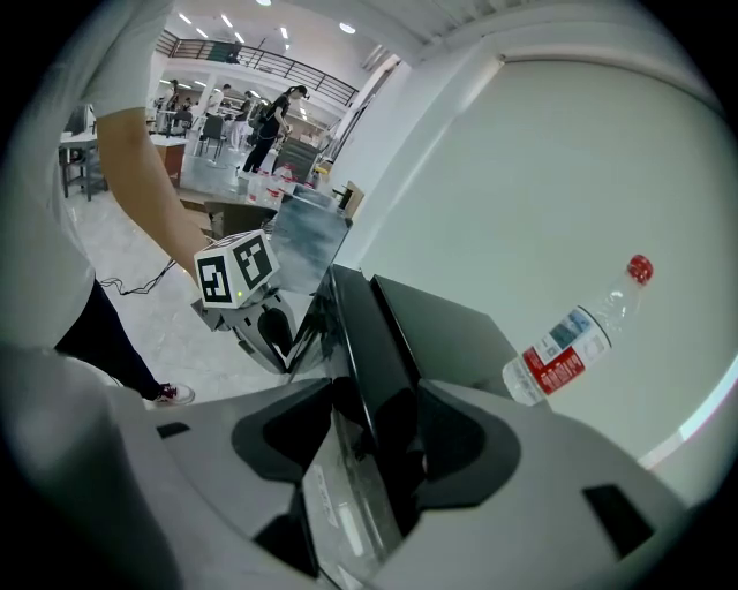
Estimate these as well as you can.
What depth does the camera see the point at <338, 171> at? 2.296 metres
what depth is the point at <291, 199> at 0.994 metres
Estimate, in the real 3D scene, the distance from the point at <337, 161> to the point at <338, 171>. 0.623 metres
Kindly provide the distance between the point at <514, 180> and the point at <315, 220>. 1.192 metres
